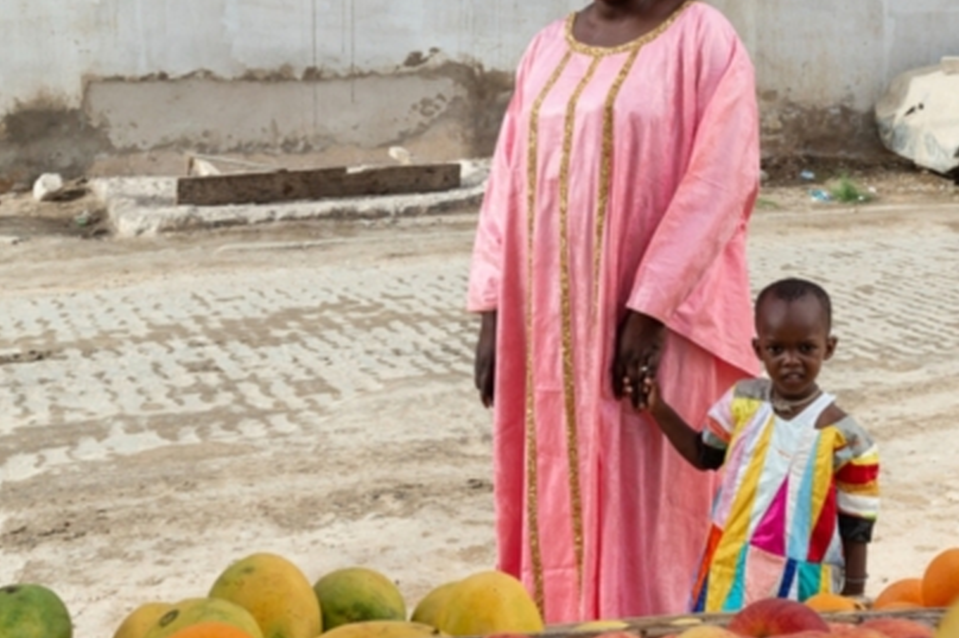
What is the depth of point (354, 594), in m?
1.890
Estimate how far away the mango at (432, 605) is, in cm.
186.1
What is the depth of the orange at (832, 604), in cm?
184.4
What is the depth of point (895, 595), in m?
1.931
